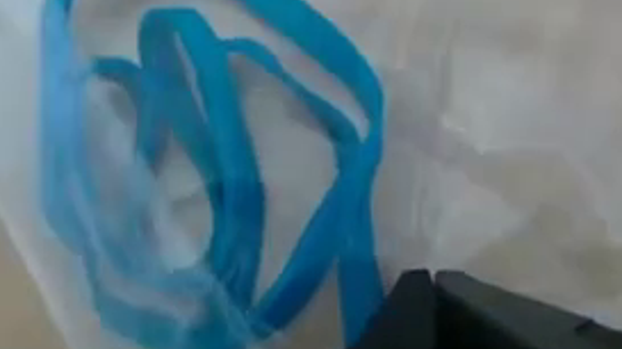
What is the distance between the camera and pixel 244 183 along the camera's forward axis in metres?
0.140

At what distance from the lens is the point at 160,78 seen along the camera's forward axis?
0.144 metres

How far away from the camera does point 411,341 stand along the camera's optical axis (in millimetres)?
81

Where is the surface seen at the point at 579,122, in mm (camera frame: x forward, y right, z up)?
(146, 55, 11)

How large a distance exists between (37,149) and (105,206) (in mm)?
17

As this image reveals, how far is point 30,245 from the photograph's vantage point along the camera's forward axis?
13.9 cm

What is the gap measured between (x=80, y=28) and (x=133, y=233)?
0.042 meters

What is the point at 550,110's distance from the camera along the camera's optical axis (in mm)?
146

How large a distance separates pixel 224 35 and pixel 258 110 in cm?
1.7

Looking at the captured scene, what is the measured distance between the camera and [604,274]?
0.456ft

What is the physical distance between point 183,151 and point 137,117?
11 millimetres

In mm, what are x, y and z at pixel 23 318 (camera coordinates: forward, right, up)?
(136, -51, -26)

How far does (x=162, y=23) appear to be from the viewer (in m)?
0.146

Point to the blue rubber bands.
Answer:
(206,138)

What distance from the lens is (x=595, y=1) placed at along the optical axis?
152 millimetres
